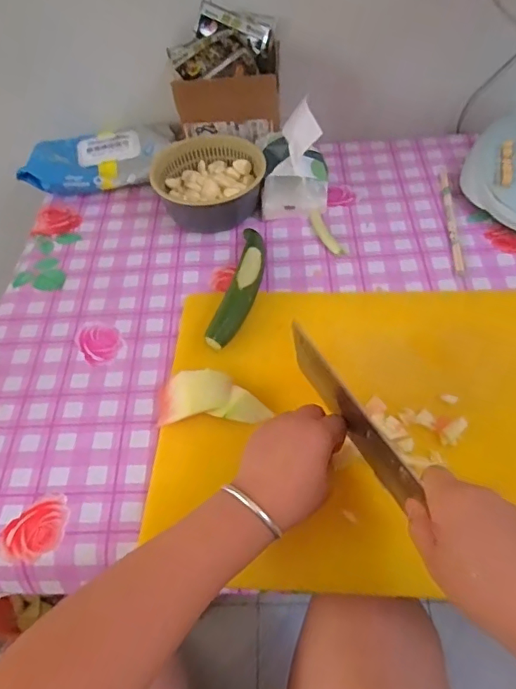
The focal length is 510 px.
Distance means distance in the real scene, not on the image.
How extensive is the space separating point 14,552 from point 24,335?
0.264m

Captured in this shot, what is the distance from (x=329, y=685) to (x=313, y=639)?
46 mm

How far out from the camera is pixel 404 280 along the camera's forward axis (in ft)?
2.103

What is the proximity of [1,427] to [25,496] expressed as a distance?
0.305 ft

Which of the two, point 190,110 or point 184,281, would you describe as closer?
point 184,281

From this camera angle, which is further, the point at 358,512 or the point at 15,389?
the point at 15,389

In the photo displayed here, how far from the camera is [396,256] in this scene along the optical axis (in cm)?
66.6

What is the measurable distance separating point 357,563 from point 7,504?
343mm

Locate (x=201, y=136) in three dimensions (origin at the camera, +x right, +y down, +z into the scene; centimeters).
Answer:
(-8.5, -31.0, 75.5)

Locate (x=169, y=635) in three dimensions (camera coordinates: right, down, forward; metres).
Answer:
(-0.061, 0.201, 0.354)

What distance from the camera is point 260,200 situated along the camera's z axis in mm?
715

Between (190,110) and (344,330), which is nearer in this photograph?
(344,330)

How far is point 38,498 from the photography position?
505mm

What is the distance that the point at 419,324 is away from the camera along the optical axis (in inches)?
23.66

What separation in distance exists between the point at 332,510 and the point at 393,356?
0.657ft

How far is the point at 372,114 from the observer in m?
0.852

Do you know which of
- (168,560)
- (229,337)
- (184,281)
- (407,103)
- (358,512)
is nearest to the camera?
(168,560)

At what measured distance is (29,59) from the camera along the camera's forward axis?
112.3 centimetres

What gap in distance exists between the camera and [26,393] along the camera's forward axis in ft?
1.901

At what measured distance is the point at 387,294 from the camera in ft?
2.061

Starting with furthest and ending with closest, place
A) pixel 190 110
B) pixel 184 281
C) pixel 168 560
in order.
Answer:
pixel 190 110, pixel 184 281, pixel 168 560

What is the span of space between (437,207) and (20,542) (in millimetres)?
653

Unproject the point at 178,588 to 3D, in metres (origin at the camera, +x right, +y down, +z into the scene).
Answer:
(-0.057, 0.173, 0.363)
